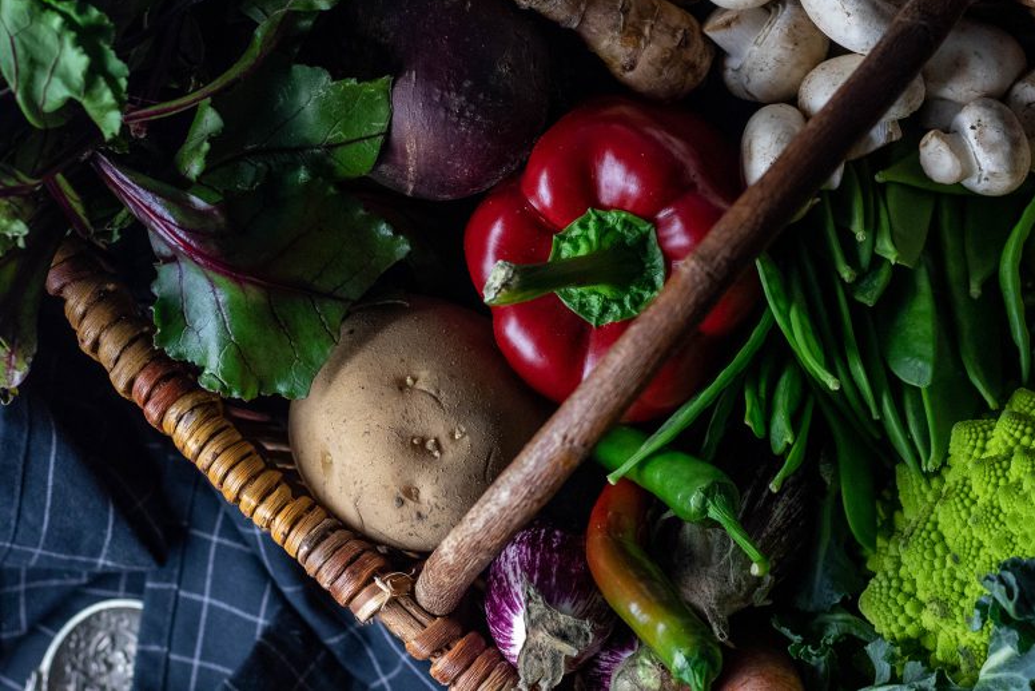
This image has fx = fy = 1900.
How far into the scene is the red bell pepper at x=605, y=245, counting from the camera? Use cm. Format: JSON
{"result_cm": 60.9}

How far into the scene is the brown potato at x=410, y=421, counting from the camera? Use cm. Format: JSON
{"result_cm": 59.7}

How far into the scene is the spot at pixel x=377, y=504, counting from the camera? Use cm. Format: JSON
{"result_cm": 59.5}

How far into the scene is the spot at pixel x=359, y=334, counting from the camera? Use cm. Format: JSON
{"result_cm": 60.9}

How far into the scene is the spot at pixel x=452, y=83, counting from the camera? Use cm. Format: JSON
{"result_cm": 59.5}

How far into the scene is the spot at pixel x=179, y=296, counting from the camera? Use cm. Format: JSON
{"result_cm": 58.5}

